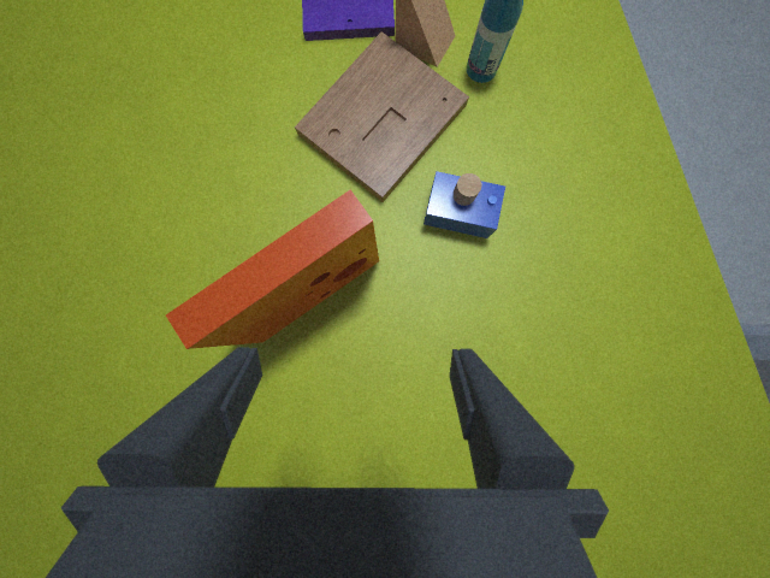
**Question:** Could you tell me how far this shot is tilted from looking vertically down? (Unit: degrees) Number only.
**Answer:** 7

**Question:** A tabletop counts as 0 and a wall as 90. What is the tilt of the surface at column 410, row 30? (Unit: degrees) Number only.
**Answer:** 90

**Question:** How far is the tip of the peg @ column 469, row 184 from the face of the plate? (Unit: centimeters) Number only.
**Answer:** 3.0

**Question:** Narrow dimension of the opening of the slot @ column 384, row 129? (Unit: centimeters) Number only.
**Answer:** 2.9

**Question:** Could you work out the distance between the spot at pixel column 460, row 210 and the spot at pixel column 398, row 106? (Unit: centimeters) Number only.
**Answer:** 18.0

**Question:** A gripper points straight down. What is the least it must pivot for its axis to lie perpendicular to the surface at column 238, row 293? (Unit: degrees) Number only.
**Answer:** 0

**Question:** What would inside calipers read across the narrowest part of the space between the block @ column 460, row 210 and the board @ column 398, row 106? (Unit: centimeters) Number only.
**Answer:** 3.8

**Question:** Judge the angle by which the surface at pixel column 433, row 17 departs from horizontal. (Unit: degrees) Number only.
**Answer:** 60

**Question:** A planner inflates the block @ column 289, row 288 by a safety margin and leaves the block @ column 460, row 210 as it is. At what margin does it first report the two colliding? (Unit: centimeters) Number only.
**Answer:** 8.1

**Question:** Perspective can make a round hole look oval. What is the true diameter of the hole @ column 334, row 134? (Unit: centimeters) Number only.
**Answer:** 1.6

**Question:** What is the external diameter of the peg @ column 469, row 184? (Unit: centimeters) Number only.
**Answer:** 3.0

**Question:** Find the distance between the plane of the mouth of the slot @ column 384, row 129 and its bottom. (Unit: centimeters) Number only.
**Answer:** 0.7

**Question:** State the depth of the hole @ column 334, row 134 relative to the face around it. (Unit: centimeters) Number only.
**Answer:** 0.7

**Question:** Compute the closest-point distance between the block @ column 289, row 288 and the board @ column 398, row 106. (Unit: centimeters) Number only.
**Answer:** 6.1

